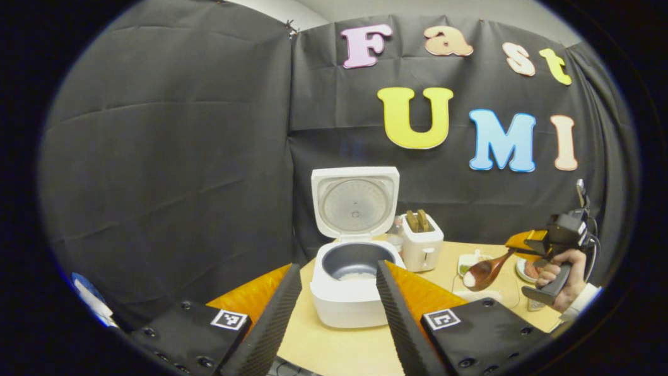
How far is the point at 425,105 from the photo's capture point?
0.82 metres

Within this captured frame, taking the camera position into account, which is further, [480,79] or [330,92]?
[330,92]

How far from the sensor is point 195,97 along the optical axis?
610 millimetres

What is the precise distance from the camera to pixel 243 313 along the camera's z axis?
2.82 inches

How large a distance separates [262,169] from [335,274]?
0.70m

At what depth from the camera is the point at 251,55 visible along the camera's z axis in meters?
0.81

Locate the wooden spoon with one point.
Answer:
(486, 272)

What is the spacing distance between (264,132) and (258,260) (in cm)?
79.3

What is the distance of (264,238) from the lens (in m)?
1.04

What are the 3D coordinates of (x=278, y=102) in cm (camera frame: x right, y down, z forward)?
(-32.9, -56.5, 104.9)

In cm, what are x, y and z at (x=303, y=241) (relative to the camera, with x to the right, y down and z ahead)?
(-20.9, 41.3, 130.0)

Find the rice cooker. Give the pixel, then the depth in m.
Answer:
(350,289), 0.392 m

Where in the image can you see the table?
(337, 352)

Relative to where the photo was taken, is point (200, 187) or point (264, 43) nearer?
point (200, 187)

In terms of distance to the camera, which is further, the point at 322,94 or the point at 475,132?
the point at 322,94

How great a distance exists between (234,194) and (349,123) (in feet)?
2.34

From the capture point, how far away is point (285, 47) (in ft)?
3.34

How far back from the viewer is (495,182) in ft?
2.44

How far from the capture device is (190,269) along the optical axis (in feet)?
2.11

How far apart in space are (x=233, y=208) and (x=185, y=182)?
0.943 ft
